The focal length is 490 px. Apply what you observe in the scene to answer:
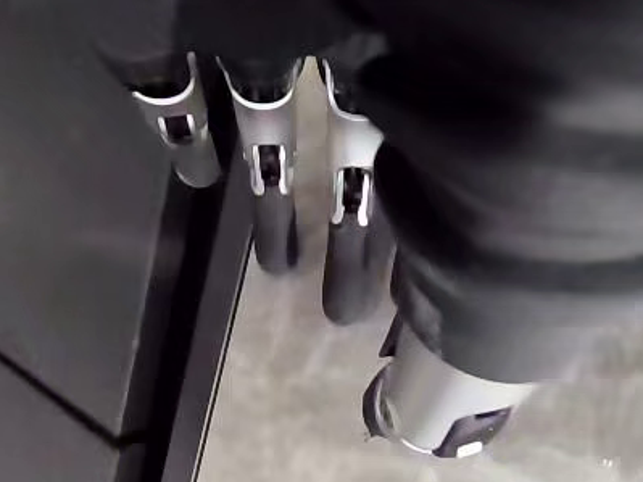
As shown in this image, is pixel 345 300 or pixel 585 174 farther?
pixel 345 300

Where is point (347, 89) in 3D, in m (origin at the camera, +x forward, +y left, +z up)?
(0.093, -0.005, 0.028)

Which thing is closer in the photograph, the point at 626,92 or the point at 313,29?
the point at 626,92

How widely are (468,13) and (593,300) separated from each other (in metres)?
0.041

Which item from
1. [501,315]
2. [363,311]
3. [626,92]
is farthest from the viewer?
[363,311]

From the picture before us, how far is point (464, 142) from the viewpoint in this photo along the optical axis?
6.1 cm

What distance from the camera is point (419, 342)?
8.8cm

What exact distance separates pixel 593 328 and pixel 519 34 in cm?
4.4

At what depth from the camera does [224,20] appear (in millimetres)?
79

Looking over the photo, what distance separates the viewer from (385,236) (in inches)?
5.11

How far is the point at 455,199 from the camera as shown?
67 millimetres

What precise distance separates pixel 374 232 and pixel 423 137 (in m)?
0.067

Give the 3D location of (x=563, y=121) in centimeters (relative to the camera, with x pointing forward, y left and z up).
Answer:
(5.4, -2.7, 1.3)

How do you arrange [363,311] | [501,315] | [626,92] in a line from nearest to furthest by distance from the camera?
[626,92] < [501,315] < [363,311]

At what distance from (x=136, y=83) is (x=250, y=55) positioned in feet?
0.145

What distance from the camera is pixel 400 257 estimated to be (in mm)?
85

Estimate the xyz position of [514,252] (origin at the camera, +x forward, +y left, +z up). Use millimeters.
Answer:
(67, -27, -2)

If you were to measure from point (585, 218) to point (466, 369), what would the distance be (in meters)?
0.036

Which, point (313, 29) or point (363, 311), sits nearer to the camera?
point (313, 29)

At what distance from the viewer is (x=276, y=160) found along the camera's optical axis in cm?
14.7

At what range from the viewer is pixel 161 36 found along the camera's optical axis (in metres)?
0.088

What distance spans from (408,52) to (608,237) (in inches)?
1.38

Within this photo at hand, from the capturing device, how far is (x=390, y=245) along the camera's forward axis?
131 mm
